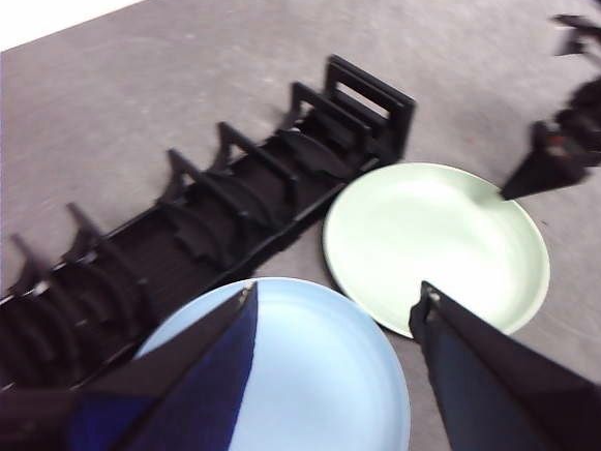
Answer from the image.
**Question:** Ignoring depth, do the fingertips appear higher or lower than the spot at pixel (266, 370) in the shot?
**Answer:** higher

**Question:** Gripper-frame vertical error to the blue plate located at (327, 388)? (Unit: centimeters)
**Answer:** 19.3 down

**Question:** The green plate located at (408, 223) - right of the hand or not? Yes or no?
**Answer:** yes

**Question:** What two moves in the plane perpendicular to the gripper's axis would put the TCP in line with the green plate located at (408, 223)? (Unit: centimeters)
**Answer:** 6.9 to the right, then 11.3 down

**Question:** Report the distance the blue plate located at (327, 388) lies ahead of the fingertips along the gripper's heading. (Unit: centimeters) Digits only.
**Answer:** 18.0

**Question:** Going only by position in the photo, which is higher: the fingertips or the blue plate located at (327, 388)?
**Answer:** the fingertips

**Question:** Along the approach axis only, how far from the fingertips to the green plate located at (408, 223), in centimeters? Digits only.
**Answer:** 32.0

